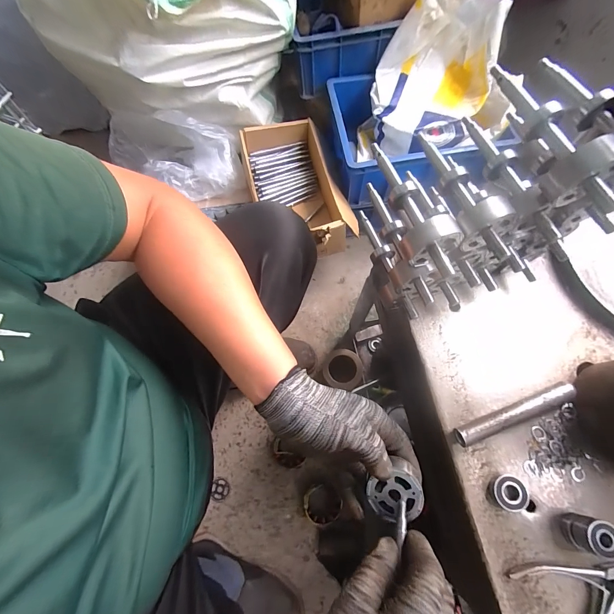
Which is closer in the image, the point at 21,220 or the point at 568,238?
the point at 21,220

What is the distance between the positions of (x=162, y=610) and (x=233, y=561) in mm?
265

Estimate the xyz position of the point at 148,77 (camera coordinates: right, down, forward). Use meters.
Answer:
(-0.341, -0.493, 0.676)

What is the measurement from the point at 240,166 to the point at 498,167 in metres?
0.70

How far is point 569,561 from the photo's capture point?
30.9cm

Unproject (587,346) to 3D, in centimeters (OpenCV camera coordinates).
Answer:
(34.3, 4.9, 38.4)

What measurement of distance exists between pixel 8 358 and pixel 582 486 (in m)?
0.53

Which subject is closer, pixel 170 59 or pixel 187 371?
pixel 187 371

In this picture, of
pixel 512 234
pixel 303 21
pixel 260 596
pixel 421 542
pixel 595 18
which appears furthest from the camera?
pixel 595 18

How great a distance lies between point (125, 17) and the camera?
644 millimetres

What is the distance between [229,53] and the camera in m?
0.69

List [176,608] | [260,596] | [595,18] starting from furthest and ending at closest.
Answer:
[595,18] → [260,596] → [176,608]

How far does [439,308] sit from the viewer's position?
404mm

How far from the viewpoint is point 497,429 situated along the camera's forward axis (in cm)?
33.8

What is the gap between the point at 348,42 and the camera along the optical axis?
71.7 centimetres

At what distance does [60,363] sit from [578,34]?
1335 millimetres

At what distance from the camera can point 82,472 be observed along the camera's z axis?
25.1 cm

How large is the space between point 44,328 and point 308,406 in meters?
0.21

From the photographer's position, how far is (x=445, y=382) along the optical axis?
37.5 centimetres

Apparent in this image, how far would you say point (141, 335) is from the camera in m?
0.43

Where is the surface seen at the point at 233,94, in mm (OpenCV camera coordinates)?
(-177, -507, 753)

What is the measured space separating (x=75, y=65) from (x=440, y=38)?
83.1cm

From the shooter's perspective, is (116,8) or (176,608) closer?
(176,608)
